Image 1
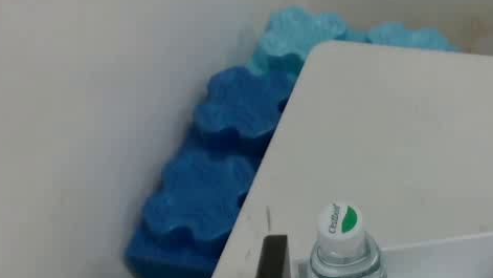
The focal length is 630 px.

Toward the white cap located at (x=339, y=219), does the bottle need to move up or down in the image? up
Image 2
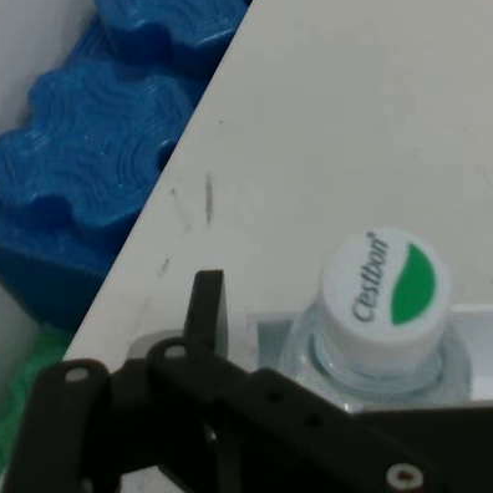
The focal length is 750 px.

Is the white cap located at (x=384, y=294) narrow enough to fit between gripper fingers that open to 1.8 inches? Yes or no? yes
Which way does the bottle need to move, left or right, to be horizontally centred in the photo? left
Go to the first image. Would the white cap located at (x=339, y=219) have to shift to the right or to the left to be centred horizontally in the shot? left
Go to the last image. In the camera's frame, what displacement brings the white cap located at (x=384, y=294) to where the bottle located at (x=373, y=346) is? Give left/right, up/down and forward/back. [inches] left by 0.1, down by 0.5, back by 0.1
